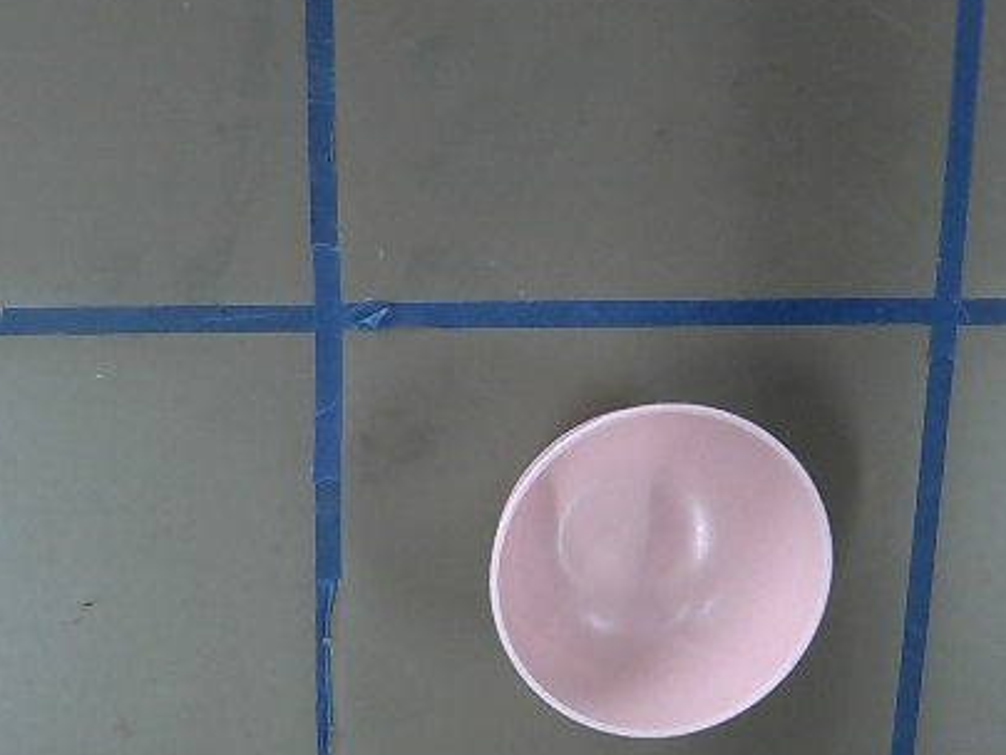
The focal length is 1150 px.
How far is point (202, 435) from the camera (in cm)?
42.9
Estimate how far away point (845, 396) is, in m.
0.44
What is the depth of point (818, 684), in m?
0.47
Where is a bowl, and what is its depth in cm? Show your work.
Pixel: (661, 540)
Edge pixels: (660, 406), (660, 736)
Apparent span = 736 - 406 = 330 px
Actual span: about 11.7 cm
Distance from the camera = focal length * actual span / apparent span = 1150 * 11.7 / 330 = 40.8 cm
